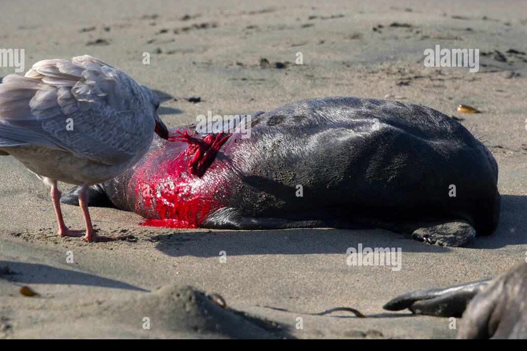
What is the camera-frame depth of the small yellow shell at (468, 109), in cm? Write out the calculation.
Edges: (456, 108), (479, 110)
True size across the line of sight ≈ 24.1 cm
Apparent size = √((479 - 456)² + (110 - 108)²) = 23 px
Focal length ≈ 670 px
Depth = focal length × true size / apparent size = 670 × 24.1 / 23 = 702.0 cm
